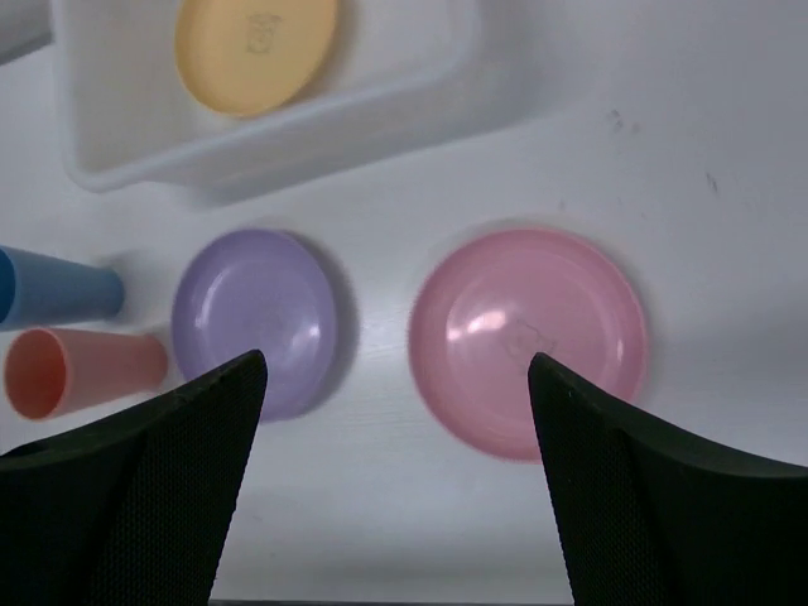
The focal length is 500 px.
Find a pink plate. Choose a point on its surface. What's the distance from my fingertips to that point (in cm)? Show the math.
Where the fingertips would meet: pixel (395, 363), depth ≈ 14.9 cm
Pink plate: pixel (520, 293), depth ≈ 43.9 cm
Ahead = object depth - fingertip depth = 43.9 - 14.9 = 29.0 cm
Right of the fingertips ≈ 9.9 cm
Down from the fingertips ≈ -2.4 cm
Total distance = √(ahead² + right² + down²) = √(29.0² + 9.9² + (-2.4)²) = 30.7 cm
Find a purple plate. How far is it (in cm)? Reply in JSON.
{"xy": [254, 291], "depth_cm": 52.3}
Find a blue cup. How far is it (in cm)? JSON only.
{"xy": [43, 289], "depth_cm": 48.8}
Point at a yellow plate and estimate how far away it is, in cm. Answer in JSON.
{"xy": [248, 53], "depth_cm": 52.8}
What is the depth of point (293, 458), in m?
0.50
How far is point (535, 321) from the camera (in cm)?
43.4
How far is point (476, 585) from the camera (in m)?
0.44
